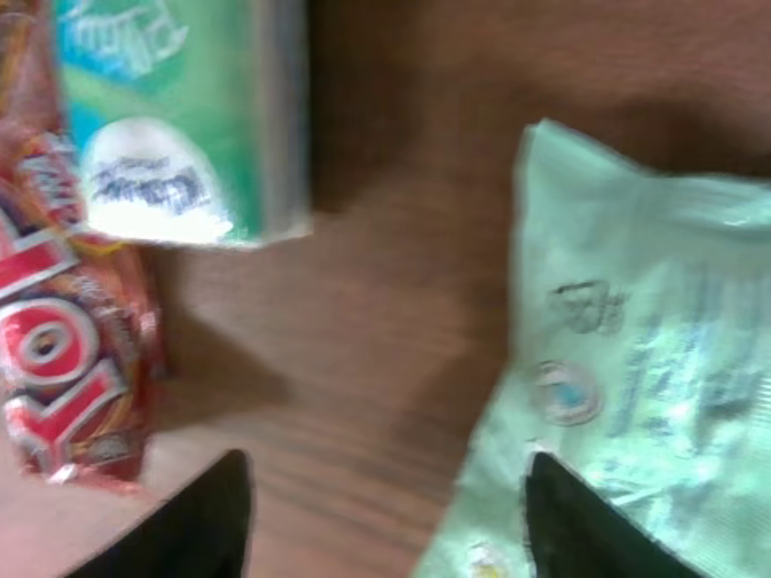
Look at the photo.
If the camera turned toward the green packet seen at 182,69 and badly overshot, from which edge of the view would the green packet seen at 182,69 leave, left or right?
Right

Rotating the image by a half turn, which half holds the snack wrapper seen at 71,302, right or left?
Right

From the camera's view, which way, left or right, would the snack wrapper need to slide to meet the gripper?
Right

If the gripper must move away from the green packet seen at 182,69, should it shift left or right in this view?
Right

